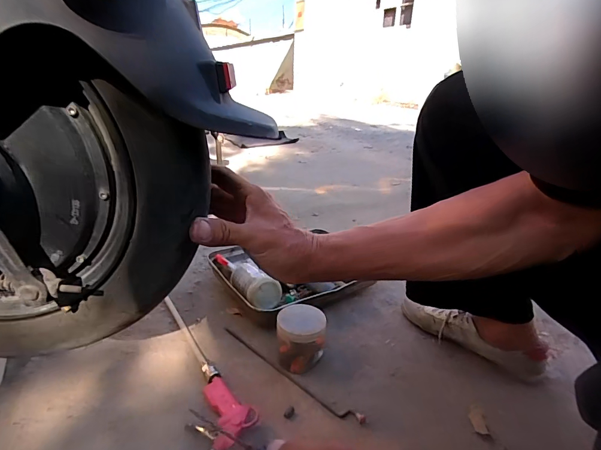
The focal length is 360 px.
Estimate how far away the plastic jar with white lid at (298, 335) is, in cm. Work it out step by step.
Edges: (300, 304), (300, 374)
True span: about 12.2 cm
Span in the image = 374 - 304 = 70 px
Depth = focal length * true span / span in the image = 360 * 12.2 / 70 = 62.7 cm
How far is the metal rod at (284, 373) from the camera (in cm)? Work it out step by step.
Edges: (226, 331), (366, 421)
True span: about 28.4 cm
Span in the image = sqrt((366 - 226)^2 + (421 - 331)^2) = 166 px
Depth = focal length * true span / span in the image = 360 * 28.4 / 166 = 61.6 cm
